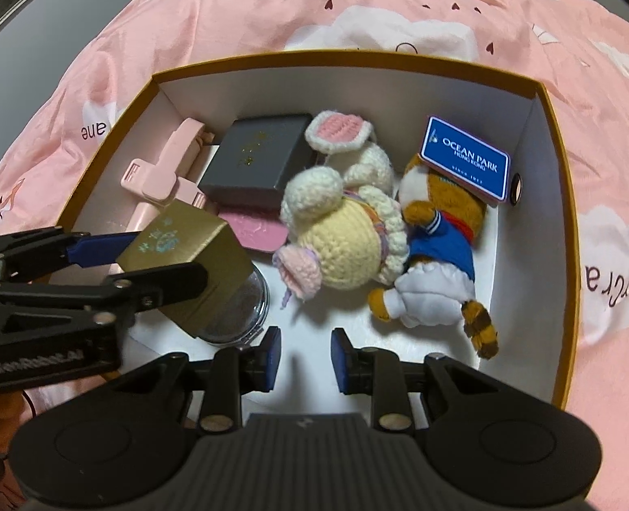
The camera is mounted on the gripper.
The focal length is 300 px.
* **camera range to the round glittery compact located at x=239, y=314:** 21.4 centimetres
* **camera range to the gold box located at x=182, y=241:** 15.0 centimetres
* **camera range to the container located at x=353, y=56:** 15.6 centimetres
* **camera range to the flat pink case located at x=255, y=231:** 23.3 centimetres
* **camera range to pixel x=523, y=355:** 11.4 centimetres
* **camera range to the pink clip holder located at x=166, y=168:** 21.9 centimetres
